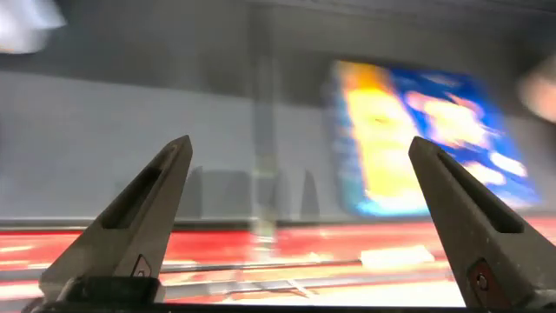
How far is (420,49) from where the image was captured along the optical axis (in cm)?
40.1

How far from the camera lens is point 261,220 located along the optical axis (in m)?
0.259

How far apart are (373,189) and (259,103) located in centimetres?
14.9

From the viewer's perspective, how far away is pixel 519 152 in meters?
0.353

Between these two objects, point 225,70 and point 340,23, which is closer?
point 225,70

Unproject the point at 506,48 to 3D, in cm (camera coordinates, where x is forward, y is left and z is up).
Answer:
(43.9, -36.0, 16.9)

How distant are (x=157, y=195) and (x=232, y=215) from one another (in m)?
0.167

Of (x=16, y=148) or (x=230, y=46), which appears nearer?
(x=16, y=148)

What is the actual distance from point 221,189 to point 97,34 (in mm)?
218

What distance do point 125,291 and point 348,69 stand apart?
281mm

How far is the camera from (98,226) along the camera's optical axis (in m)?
0.076

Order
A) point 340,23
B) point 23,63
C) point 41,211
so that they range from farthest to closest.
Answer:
1. point 340,23
2. point 23,63
3. point 41,211

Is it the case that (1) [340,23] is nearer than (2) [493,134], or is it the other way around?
(2) [493,134]

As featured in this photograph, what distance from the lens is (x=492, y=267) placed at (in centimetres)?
7.4

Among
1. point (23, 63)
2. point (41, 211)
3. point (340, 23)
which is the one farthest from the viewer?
point (340, 23)

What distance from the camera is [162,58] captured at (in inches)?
11.98

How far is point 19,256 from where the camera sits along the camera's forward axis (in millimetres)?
209

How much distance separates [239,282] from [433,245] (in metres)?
0.194

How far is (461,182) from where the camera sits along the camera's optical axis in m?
0.096

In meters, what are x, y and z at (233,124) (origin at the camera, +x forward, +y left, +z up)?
(0.289, 0.044, 0.032)

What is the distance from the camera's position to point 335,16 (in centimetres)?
39.8

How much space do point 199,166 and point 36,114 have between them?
0.488 feet

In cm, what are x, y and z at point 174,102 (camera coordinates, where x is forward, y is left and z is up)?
(28.5, 10.3, 5.5)
